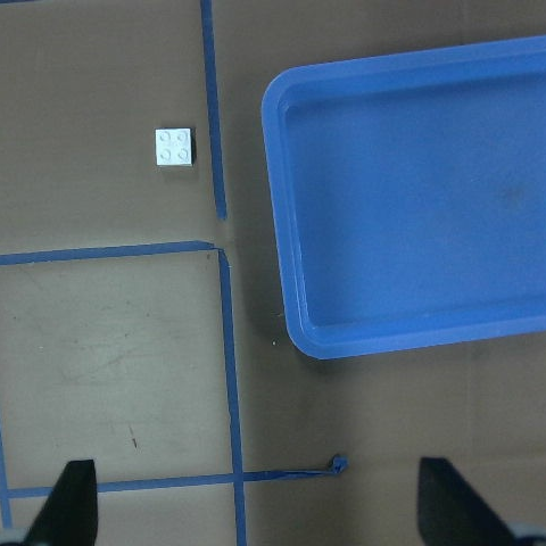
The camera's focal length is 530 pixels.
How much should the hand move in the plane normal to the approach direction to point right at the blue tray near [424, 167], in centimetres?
right 18.2 centimetres / up 12.0 centimetres
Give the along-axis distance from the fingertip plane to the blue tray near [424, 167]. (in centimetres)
36.2 centimetres
